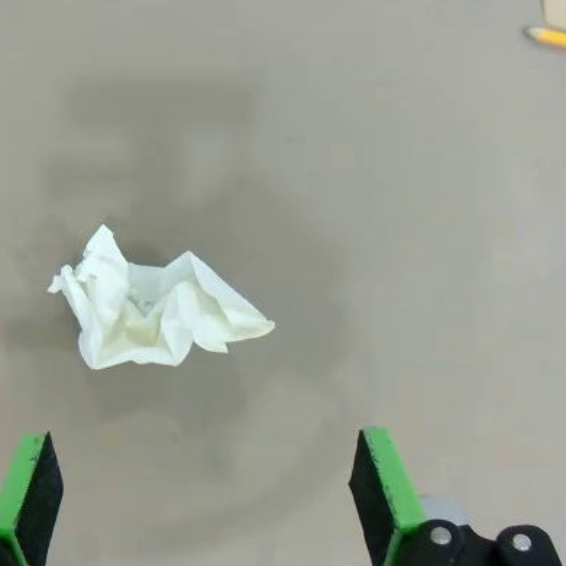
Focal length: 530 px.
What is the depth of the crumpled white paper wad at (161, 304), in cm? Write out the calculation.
True span ~ 6.0 cm
Edge pixels: (106, 368), (200, 260)
Apparent span = sqrt((200 - 106)**2 + (368 - 260)**2) = 143 px
Depth = focal length * true span / apparent span = 530 * 6.0 / 143 = 22.2 cm
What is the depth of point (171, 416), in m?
0.242
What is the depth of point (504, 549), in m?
0.084
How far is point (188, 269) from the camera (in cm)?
20.8
